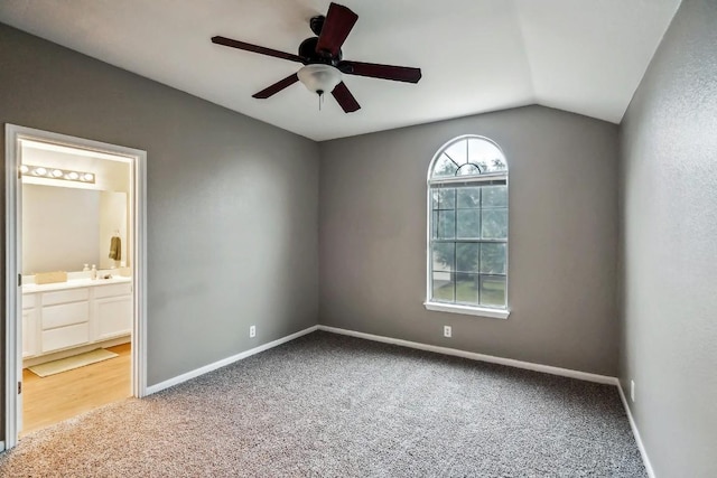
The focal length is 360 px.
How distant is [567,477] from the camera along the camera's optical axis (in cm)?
200

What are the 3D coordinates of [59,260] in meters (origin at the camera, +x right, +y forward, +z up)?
(-3.56, 4.24, -0.25)

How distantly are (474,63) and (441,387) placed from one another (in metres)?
2.69

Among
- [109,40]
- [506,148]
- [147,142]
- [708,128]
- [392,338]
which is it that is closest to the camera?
[708,128]

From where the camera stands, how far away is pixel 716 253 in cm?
121

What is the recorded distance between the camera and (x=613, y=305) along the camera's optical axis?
319 cm

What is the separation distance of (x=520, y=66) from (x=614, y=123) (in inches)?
46.6

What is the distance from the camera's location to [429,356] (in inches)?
154

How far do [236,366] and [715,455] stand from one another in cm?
348

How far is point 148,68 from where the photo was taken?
9.27 ft

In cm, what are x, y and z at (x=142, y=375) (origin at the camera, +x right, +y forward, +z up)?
(-180, 296, -114)

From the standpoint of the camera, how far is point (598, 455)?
220 centimetres

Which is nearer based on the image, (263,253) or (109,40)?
(109,40)

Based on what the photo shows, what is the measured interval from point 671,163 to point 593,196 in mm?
1731

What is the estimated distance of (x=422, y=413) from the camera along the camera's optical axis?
107 inches

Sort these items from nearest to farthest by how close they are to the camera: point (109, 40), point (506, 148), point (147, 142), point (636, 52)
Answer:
point (636, 52) → point (109, 40) → point (147, 142) → point (506, 148)

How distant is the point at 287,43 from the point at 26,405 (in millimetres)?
3473

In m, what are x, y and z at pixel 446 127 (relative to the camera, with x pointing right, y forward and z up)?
(0.99, 3.99, 1.26)

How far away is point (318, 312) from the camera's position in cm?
498

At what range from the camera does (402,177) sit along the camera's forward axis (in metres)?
4.28

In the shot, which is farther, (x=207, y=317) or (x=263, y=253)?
(x=263, y=253)

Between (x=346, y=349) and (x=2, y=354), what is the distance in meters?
2.89

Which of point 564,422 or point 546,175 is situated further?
point 546,175
